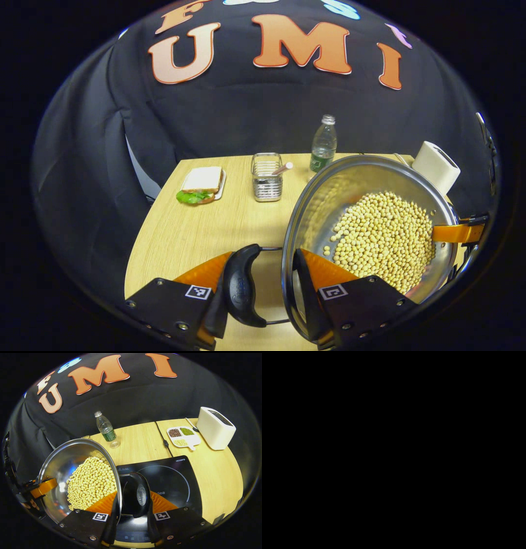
* **estimated 3D distance, point (x=97, y=398) to the pot at (x=64, y=464):** 17.8 inches.
* **point (x=153, y=495) distance from lens:** 4.3 inches.
* **the pot at (x=64, y=464) depth:** 7.5 inches.
* **depth to point (x=62, y=477):** 7.3 inches.
